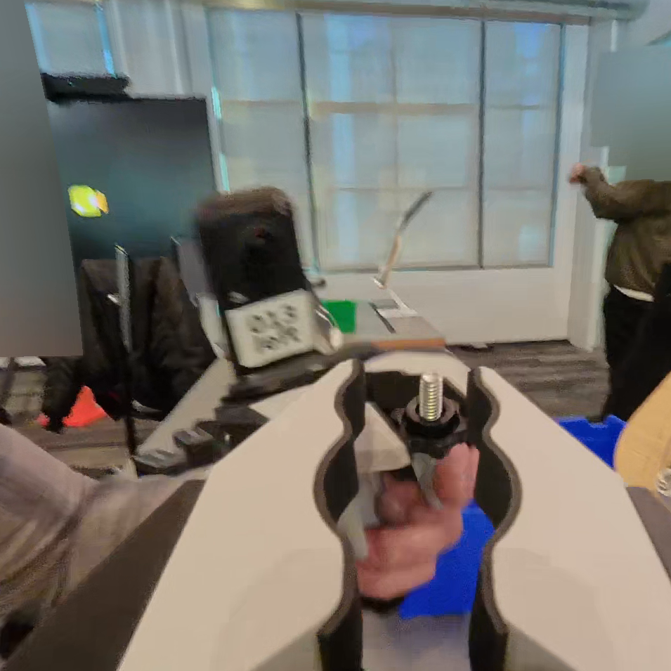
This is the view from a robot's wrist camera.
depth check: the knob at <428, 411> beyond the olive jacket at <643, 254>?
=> no
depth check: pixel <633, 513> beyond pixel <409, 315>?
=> no
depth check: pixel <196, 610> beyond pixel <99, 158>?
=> no
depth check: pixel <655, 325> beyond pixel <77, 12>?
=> no
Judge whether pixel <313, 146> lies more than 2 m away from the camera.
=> yes
